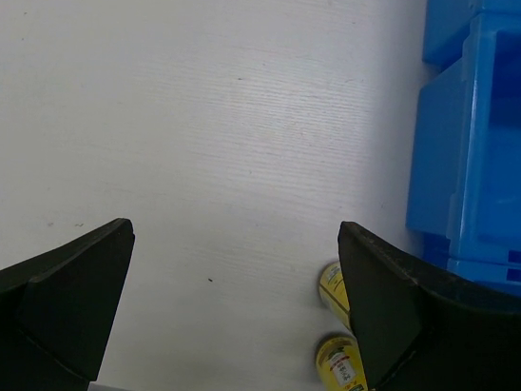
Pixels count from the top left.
Looking at this frame, how far are the fingertips from the blue bin @ (480,173)? Round it.
roughly 17 centimetres
